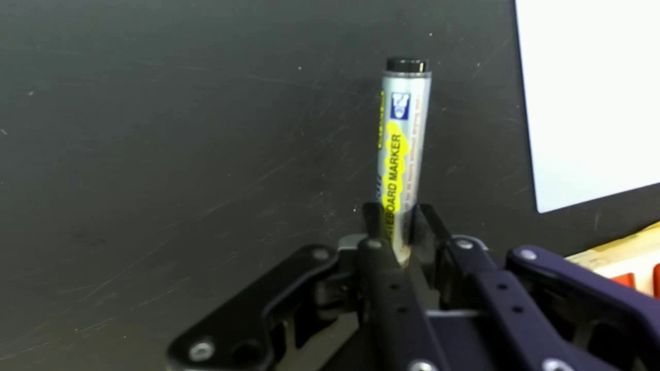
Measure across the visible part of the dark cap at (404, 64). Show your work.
Real size: about 1.5 cm
Edges: (386, 63), (427, 66)
Size in the image = sqrt((427 - 386)^2 + (66 - 63)^2) = 41 px
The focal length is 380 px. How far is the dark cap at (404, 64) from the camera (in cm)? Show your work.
Depth = focal length * real size / size in the image = 380 * 1.5 / 41 = 13.9 cm
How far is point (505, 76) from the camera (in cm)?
19.1
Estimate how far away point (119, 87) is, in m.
0.193
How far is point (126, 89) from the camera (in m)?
0.194
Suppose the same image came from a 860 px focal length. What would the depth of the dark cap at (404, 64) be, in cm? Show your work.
Depth = focal length * real size / size in the image = 860 * 1.5 / 41 = 31.5 cm
